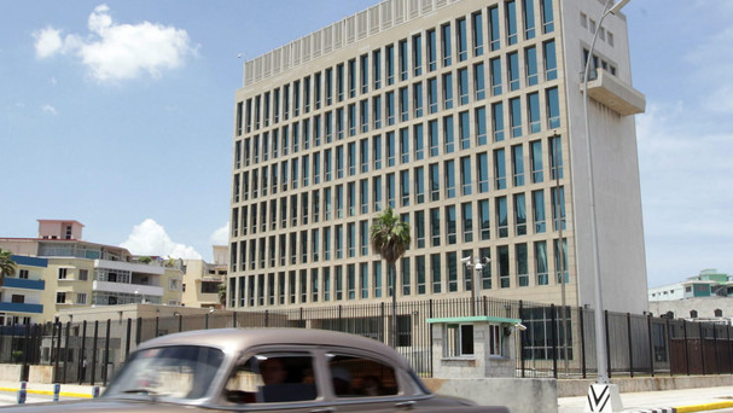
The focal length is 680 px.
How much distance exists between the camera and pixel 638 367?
31019mm

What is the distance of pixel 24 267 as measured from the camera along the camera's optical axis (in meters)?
66.6

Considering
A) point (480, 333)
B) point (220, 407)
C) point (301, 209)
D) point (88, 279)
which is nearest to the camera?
point (220, 407)

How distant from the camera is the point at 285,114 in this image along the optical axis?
60.2 meters

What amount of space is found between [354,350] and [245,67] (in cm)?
6233

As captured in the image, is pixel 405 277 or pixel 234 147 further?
pixel 234 147

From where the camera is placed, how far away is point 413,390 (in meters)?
4.97

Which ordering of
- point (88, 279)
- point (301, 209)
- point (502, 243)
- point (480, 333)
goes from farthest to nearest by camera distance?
point (88, 279)
point (301, 209)
point (502, 243)
point (480, 333)

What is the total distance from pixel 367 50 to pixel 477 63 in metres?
10.1

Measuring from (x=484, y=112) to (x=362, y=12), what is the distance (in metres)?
15.2

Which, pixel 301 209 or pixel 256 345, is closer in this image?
pixel 256 345

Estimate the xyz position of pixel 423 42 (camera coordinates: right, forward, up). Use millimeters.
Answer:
(3804, 52534, 11711)

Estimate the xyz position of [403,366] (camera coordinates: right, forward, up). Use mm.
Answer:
(268, 5112, -1203)

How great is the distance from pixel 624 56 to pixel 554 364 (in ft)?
119

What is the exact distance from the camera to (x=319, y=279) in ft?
178

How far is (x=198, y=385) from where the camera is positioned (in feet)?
12.2

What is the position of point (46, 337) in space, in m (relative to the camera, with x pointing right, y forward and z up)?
(-14.39, 28.65, -5.83)

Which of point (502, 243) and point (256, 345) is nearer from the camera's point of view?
point (256, 345)

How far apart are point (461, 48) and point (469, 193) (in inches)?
407

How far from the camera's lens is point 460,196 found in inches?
1896

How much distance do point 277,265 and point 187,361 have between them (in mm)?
54309

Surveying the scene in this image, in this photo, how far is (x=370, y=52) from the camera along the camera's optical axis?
55.6 meters

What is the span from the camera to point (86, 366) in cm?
2702
